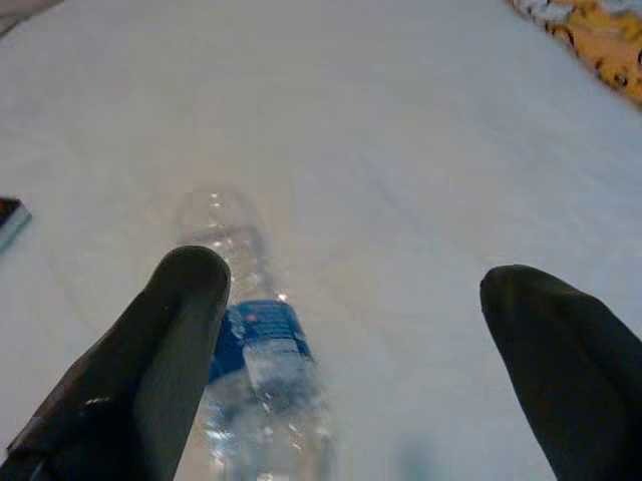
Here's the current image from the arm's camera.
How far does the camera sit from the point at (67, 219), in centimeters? 32.6 cm
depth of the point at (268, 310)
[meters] 0.222 m
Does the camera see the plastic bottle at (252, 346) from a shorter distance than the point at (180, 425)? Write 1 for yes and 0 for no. 0
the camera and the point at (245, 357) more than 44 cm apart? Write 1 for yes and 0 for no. 0
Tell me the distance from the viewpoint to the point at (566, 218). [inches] 13.8 in
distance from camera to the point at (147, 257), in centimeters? 30.2 cm
